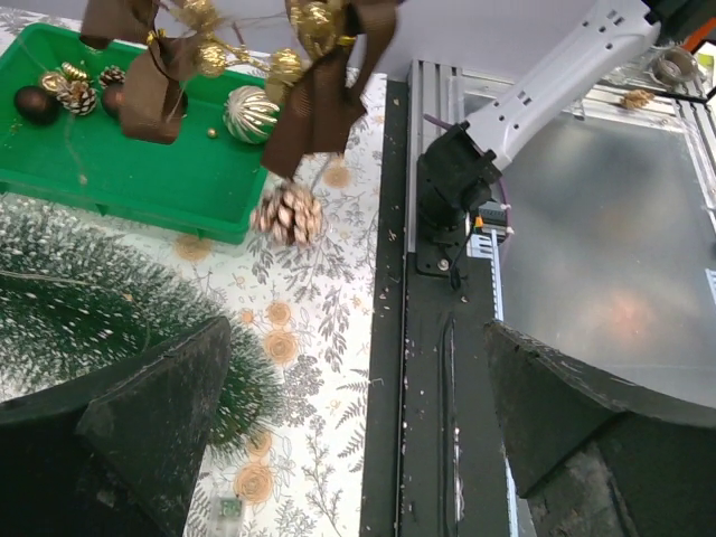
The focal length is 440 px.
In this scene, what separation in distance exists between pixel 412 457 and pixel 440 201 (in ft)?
1.01

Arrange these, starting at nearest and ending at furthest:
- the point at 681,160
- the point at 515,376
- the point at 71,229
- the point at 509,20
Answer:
the point at 515,376 → the point at 71,229 → the point at 509,20 → the point at 681,160

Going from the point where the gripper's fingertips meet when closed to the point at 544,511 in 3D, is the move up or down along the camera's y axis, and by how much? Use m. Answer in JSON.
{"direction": "down", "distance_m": 0.036}

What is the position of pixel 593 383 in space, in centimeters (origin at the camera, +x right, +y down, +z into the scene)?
(4.8, 2.3, 8.9)

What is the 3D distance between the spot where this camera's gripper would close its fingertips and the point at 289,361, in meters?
0.38

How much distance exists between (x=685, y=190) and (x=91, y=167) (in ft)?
3.01

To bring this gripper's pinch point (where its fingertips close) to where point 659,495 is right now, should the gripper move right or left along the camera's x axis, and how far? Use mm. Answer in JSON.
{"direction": "right", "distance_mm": 45}

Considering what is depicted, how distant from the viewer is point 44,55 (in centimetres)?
60.2

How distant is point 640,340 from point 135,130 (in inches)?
25.38

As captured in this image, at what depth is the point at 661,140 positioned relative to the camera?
77.3cm

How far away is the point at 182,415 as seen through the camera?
0.11 metres

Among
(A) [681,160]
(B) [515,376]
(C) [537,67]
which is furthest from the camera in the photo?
(A) [681,160]

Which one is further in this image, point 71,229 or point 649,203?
point 649,203

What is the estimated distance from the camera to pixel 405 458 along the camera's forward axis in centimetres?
48.0

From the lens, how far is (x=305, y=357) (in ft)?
1.68

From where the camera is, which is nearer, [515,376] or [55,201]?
[515,376]

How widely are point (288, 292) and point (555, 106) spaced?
14.49 inches

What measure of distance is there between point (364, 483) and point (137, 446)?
1.414ft

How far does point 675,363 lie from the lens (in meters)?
0.58

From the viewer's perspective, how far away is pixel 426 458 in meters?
0.48

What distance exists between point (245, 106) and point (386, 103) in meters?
0.25

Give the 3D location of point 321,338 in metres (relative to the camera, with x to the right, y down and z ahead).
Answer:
(-0.046, 0.079, 0.525)

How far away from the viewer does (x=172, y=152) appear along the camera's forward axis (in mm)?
603

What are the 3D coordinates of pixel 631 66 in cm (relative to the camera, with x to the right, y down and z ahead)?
(52.7, -40.0, 83.6)

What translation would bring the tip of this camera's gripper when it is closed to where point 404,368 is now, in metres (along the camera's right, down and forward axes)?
(0.056, 0.096, 0.377)

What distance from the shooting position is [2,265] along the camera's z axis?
50.9 cm

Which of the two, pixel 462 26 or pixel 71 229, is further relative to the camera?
pixel 462 26
